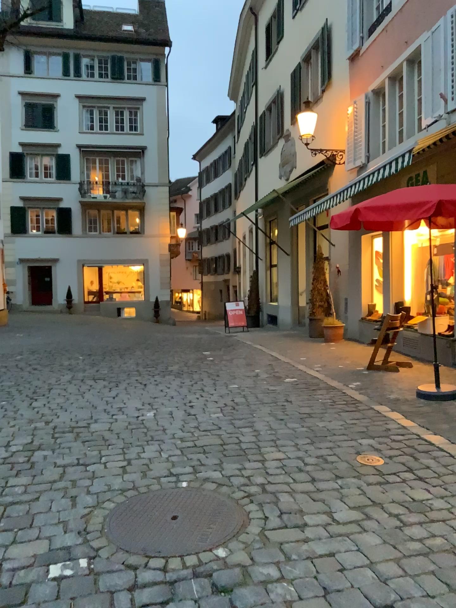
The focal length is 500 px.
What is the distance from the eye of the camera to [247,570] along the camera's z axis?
7.29 ft

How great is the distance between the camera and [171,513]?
8.92 ft

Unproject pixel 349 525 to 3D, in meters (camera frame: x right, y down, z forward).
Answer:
(0.63, 1.18, 2.62)

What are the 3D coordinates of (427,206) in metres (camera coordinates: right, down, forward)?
(1.78, -0.81, 4.48)

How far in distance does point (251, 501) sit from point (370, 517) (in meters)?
0.65

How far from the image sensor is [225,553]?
7.68 ft

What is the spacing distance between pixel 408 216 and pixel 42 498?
3.78 metres

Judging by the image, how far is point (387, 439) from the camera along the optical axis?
3.94 metres

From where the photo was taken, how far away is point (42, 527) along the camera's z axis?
260 cm

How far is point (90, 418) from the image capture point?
14.8 feet

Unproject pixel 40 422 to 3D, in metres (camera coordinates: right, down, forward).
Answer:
(-1.61, 1.08, 4.35)

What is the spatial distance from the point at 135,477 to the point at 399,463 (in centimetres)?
178

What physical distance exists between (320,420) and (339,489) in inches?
56.0

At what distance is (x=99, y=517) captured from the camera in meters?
2.69

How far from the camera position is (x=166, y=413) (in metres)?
4.68

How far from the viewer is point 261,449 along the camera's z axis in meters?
3.72
